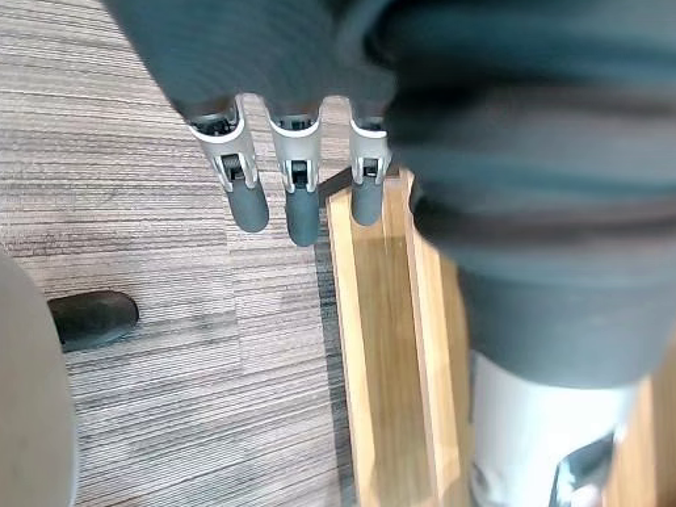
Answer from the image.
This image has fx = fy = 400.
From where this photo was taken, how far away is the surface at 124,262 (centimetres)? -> 50.4 cm
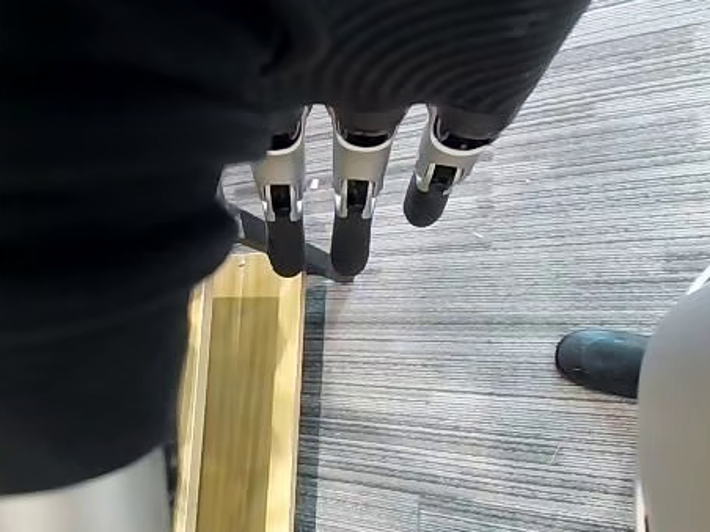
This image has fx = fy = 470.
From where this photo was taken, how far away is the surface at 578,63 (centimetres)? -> 58.0 cm
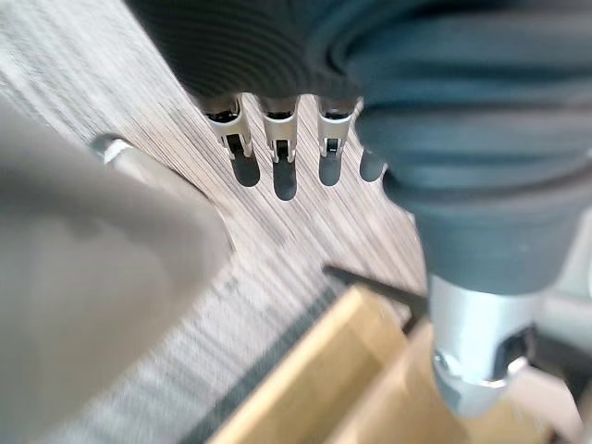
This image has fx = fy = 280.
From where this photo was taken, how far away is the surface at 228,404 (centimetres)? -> 57.3 cm
